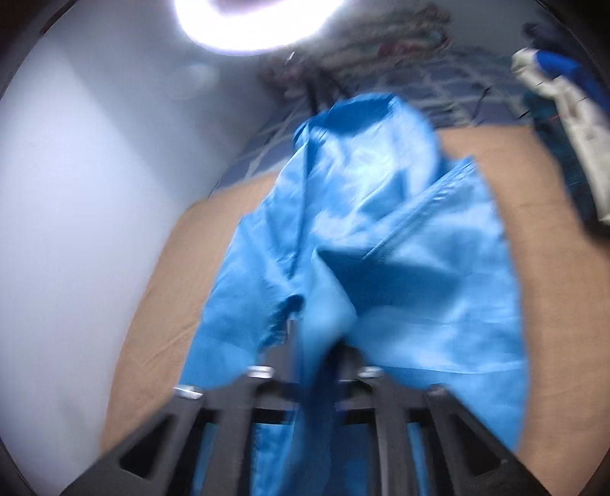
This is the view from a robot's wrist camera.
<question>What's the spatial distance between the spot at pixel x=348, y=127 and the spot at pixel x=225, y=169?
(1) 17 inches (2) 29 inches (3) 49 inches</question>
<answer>(1) 17 inches</answer>
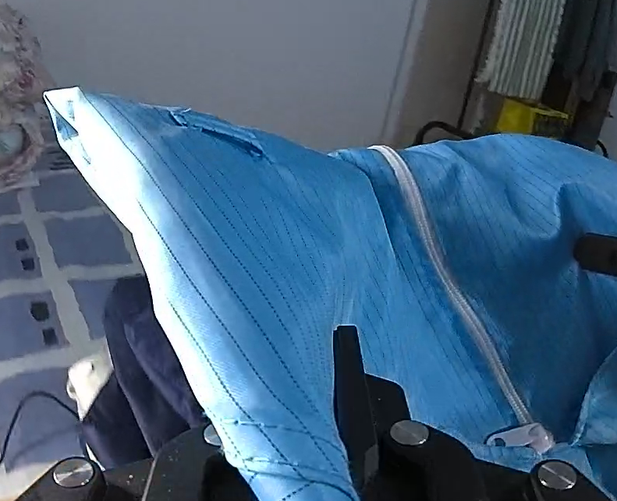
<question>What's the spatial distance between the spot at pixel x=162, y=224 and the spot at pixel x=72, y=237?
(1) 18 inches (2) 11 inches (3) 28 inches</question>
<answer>(3) 28 inches</answer>
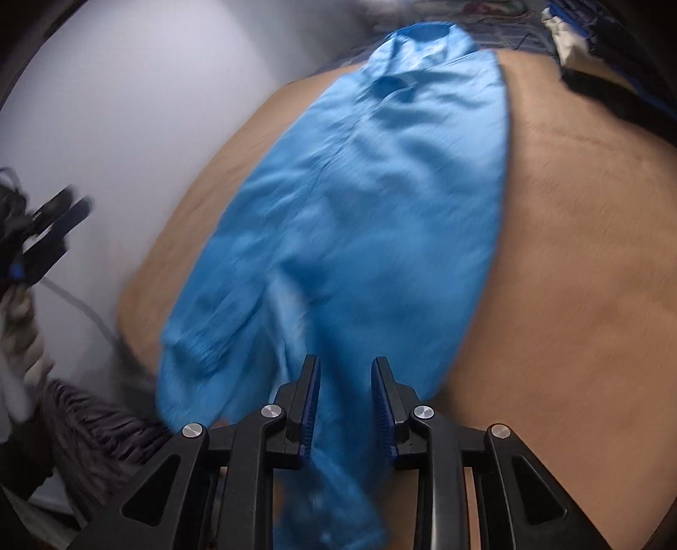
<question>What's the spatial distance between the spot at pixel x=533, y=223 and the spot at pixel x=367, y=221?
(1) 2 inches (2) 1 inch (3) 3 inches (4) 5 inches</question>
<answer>(4) 5 inches</answer>
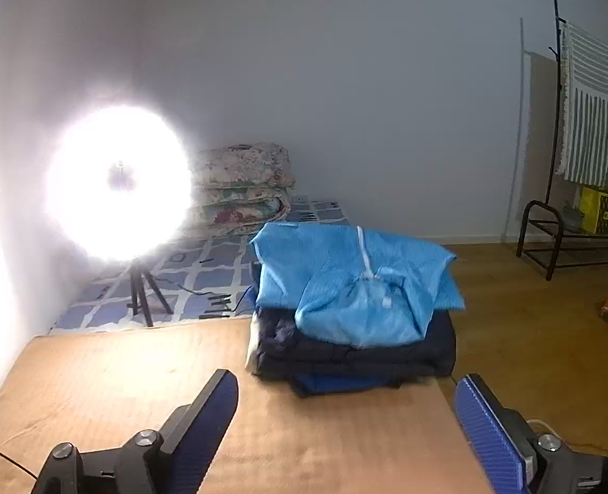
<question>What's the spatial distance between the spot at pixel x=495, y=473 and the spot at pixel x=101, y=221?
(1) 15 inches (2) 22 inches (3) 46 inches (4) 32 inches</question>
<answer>(4) 32 inches</answer>
